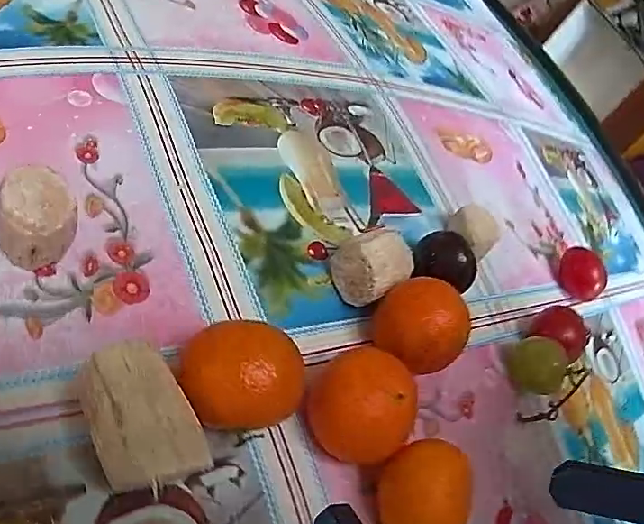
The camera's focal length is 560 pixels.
From the spot at pixel 269,50, how far is the spot at pixel 603,523?
(a) 15.6 cm (b) 8.2 cm (c) 4.3 cm (d) 29.8 cm
Answer: d
Does the spot at pixel 309,217 fall at a range of less than 10 cm from the camera?
(a) Yes (b) No
Answer: b
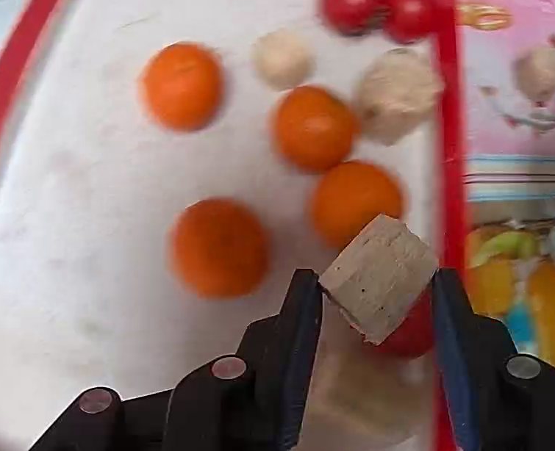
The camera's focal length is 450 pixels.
From the spot at pixel 37,42, how far is the spot at pixel 446,211?
(a) 37.6 cm (b) 20.6 cm
Answer: b
Does the spot at pixel 488,365 fall at a range of less than 6 cm from the camera?
(a) Yes (b) No
Answer: b
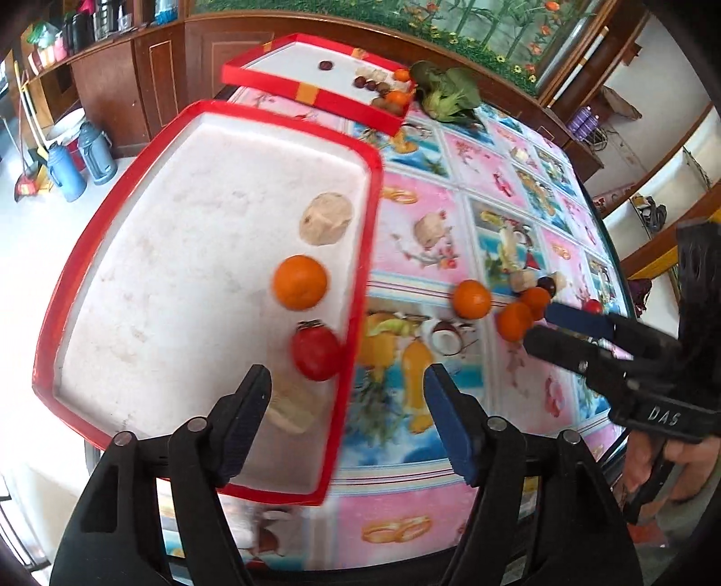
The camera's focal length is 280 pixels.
From the spot at pixel 499,162, how far is the spot at pixel 553,228?
(a) 14.0 cm (b) 22.6 cm
Answer: a
Does the spot at pixel 513,183 fall at a range of less than 50 cm from the camera?
(a) Yes (b) No
Answer: a
